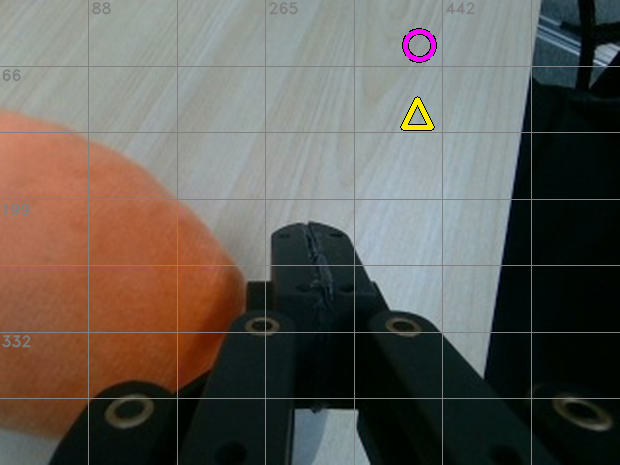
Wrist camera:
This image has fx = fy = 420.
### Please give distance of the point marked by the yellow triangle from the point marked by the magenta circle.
1.5 inches

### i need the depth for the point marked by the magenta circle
7.9 inches

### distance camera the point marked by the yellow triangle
7.4 inches

